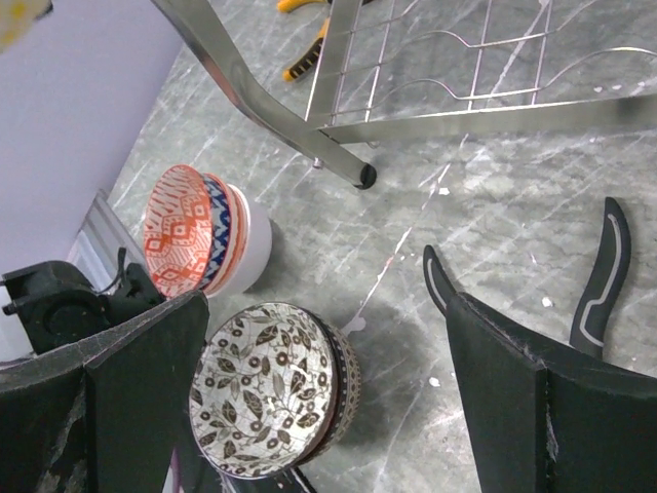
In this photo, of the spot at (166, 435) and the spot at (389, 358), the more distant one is the spot at (389, 358).
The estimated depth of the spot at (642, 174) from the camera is 0.261 m.
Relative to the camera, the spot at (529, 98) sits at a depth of 0.316 m.
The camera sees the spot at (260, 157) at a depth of 0.494 m.
